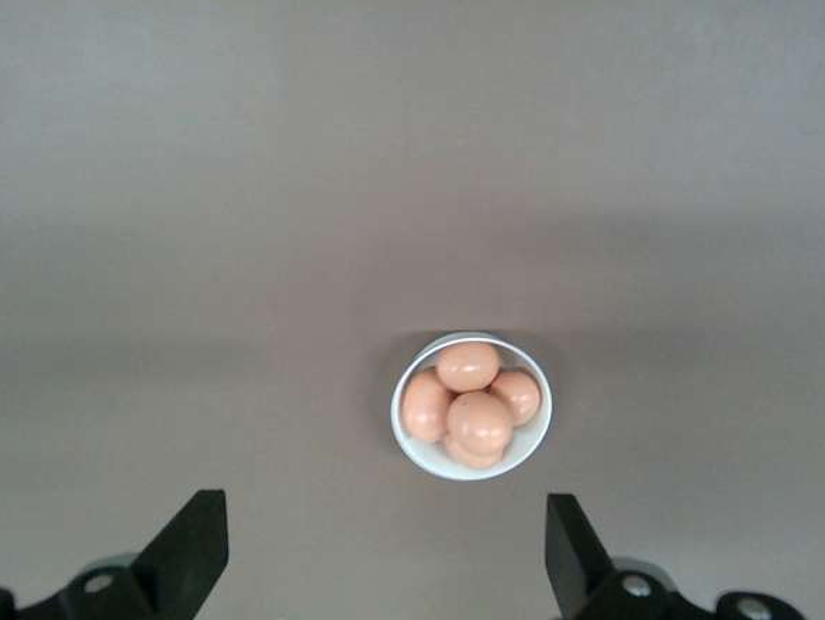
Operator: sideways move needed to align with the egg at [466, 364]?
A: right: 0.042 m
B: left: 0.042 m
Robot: A: right: 0.042 m
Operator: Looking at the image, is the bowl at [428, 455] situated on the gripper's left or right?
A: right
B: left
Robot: A: right
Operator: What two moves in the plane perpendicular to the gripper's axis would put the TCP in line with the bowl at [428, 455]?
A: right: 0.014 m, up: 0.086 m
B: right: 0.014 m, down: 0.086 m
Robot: B: right: 0.014 m, down: 0.086 m
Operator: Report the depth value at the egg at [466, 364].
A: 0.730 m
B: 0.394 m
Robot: B: 0.394 m
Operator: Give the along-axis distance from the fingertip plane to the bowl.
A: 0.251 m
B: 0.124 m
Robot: A: 0.251 m
